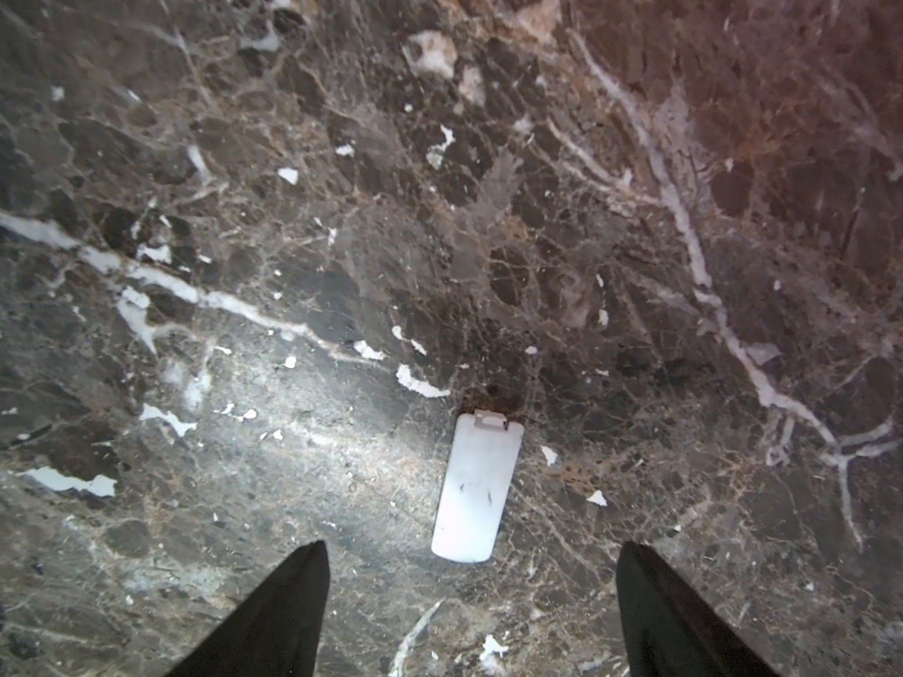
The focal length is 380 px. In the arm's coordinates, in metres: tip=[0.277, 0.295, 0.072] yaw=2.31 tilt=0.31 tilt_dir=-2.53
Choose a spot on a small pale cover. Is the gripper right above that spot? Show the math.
Small pale cover: pixel (476, 492)
Going straight down, the gripper lands at: (460, 471)
Gap right in the image ≈ 0.005 m
Gap up in the image ≈ -0.009 m
Image right, in the arm's axes = (cos(yaw), sin(yaw)) = (cos(2.31), sin(2.31)) = (-0.674, 0.739)
Image up, in the arm's axes = (-sin(yaw), cos(yaw)) = (-0.739, -0.674)
Move = gap right × image right + gap up × image up = 0.005 × (-0.674, 0.739) + (-0.009) × (-0.739, -0.674) = (0.003, 0.010) m
Target = tip + move = (0.277, 0.295) + (0.003, 0.010) = (0.280, 0.305) m
Length of the move = √(0.003² + 0.010²) = 0.010 m
Lined up (within 0.02 m)? 0.010 < 0.02, so yes
